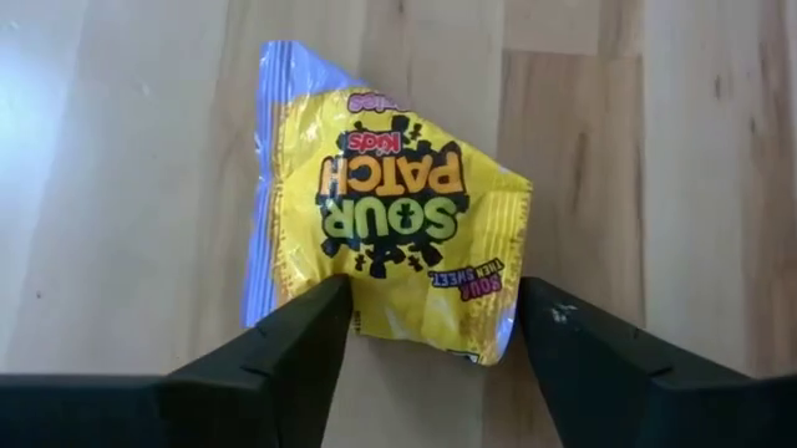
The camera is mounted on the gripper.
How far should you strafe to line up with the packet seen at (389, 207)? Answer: Left: 1.3 centimeters
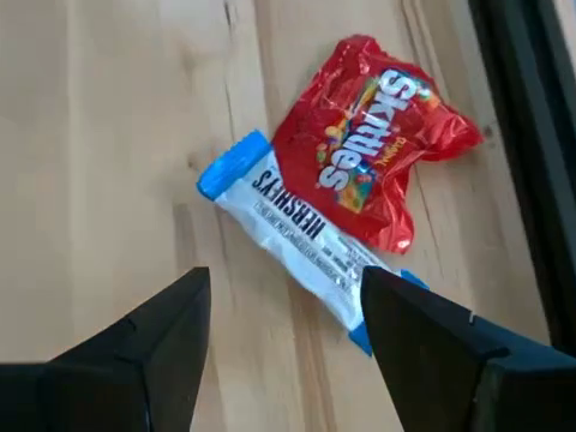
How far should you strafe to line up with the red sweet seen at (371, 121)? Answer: Right: 3.5 centimeters
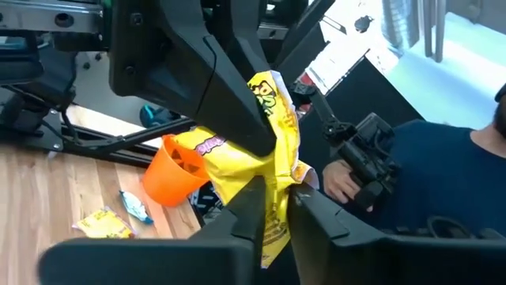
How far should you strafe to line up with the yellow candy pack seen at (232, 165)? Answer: Left: 2.0 centimeters
